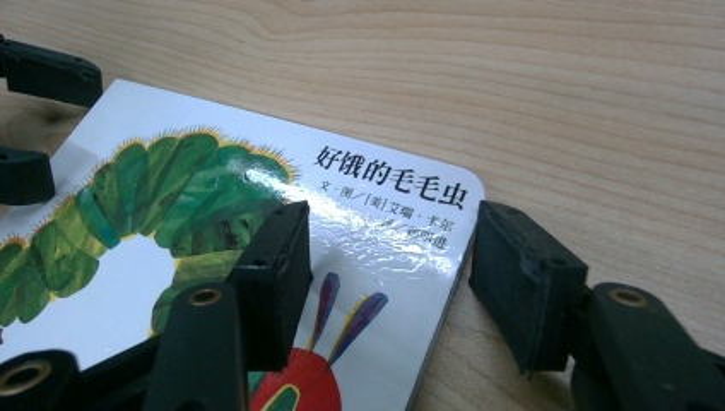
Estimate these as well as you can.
The distance of the surface at (700, 158) from the Chinese title at (389, 180) is about 0.088 m.
From the viewpoint of this photo, the Chinese title at (389, 180) is 0.115 m away.
The camera depth at the surface at (382, 204) is 0.112 m.
Of the surface at (474, 142) and the surface at (267, 365), the one sitting further away is the surface at (474, 142).
